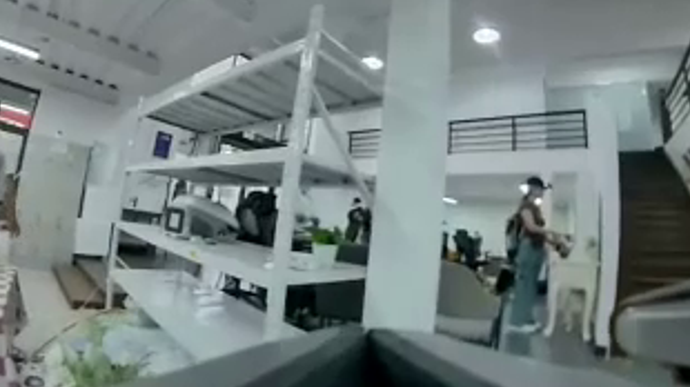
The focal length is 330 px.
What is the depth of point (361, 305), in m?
1.73
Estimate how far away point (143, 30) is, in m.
3.04
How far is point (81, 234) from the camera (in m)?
4.04
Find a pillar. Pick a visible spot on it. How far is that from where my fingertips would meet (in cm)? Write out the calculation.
Where the fingertips would meet: at (386, 317), depth ≈ 11.0 cm
Pillar: at (415, 152), depth ≈ 138.8 cm
Ahead = object depth − fingertip depth = 138.8 − 11.0 = 127.8 cm
Right of the fingertips ≈ 20.6 cm
Down from the fingertips ≈ -10.2 cm
Distance = √(ahead² + right² + down²) = √(127.8² + 20.6² + (-10.2)²) = 129.9 cm
